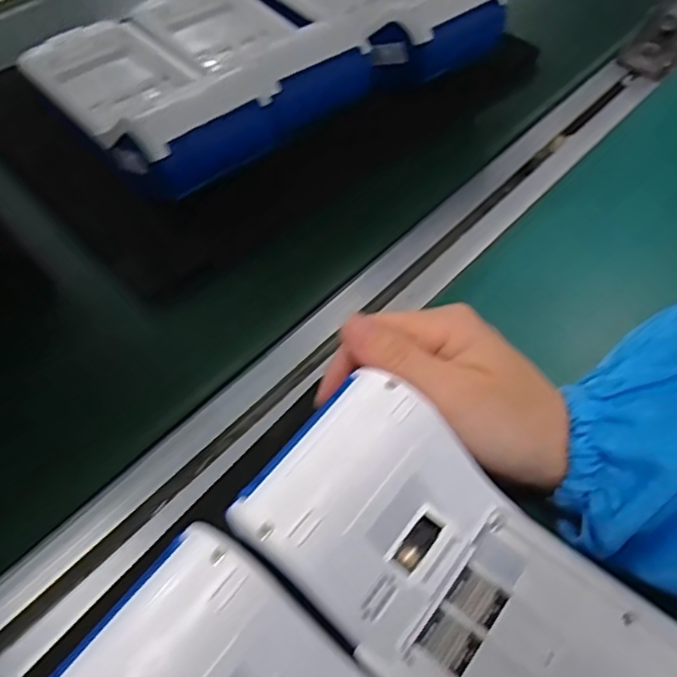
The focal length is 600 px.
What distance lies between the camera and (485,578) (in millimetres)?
226

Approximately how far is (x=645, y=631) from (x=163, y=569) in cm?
17.1

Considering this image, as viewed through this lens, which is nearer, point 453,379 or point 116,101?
point 453,379

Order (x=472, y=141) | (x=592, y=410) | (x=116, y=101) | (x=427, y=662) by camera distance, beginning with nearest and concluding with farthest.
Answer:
(x=427, y=662), (x=592, y=410), (x=116, y=101), (x=472, y=141)

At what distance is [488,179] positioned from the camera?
0.53m

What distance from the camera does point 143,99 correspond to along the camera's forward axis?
40.0cm

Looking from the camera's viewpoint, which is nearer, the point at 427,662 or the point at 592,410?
the point at 427,662

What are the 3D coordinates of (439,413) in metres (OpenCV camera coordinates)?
(0.037, 0.028, 0.221)

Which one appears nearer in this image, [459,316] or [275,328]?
[459,316]

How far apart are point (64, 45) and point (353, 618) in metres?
0.41

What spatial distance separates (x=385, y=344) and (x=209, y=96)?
0.18 meters

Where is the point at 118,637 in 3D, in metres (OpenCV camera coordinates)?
(-0.063, 0.086, 0.170)

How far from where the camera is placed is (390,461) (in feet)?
0.68

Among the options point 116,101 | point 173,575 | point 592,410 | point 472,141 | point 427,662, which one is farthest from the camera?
point 472,141

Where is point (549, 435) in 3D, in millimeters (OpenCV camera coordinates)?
(80, 37, 228)

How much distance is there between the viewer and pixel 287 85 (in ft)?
1.16

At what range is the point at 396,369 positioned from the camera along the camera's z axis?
0.23 m

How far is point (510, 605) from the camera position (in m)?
0.22

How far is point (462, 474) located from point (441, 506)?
0.01 metres

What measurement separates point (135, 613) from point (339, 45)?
323 mm

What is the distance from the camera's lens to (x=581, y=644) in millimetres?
213

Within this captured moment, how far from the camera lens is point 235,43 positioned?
1.474 feet
